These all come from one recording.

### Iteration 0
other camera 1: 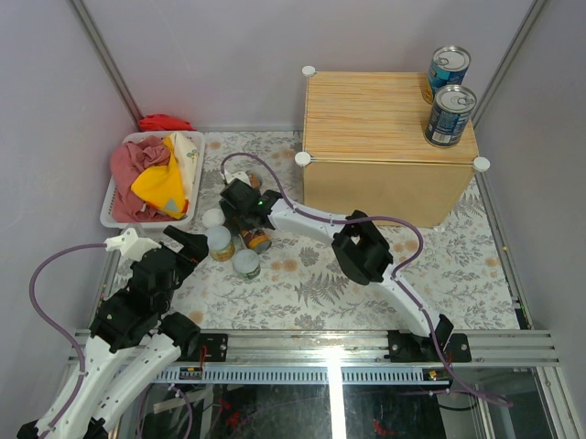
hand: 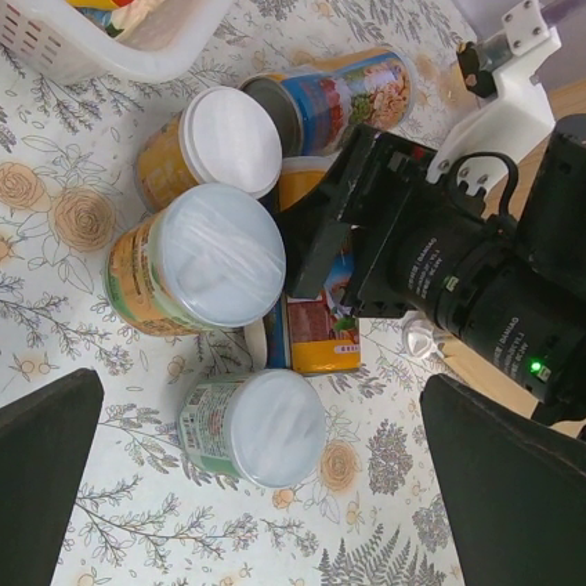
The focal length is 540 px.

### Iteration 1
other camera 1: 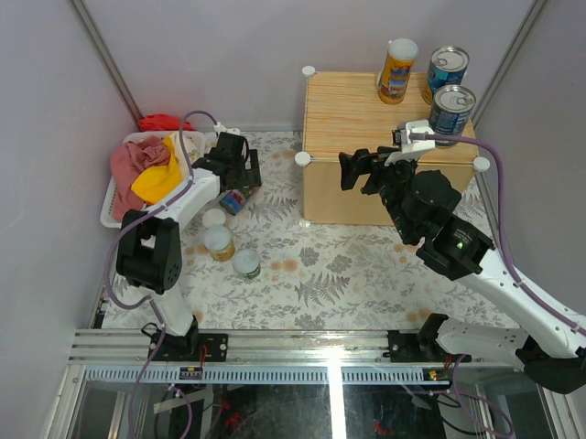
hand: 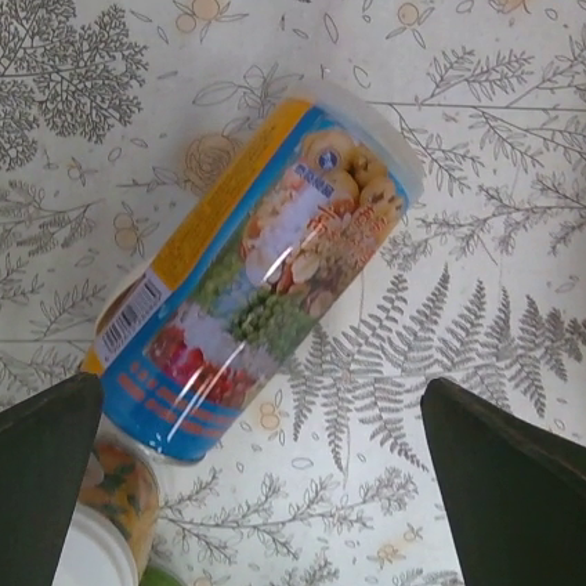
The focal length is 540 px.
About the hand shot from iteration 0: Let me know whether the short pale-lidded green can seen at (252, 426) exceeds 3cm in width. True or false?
True

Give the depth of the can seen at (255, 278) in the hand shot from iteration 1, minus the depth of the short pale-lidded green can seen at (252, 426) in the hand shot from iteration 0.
-11.3cm

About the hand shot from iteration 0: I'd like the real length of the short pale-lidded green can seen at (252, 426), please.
9.2cm

